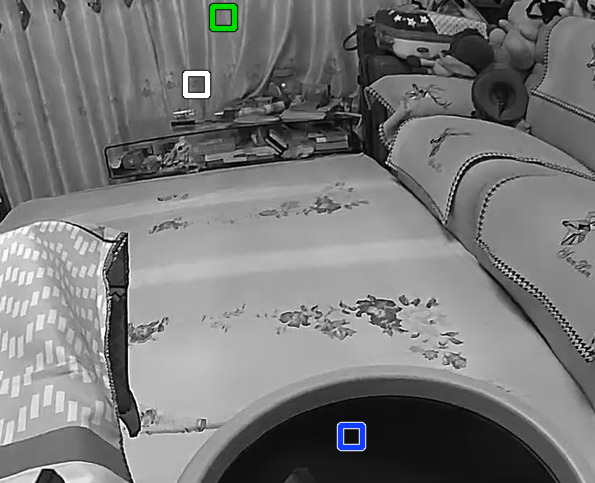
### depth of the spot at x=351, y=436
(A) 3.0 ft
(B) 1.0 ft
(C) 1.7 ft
(B)

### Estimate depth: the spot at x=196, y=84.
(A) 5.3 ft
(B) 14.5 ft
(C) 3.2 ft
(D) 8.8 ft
(D)

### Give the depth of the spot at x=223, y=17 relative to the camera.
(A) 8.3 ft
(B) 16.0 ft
(A)

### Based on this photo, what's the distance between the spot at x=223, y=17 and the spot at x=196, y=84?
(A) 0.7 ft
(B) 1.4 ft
(B)

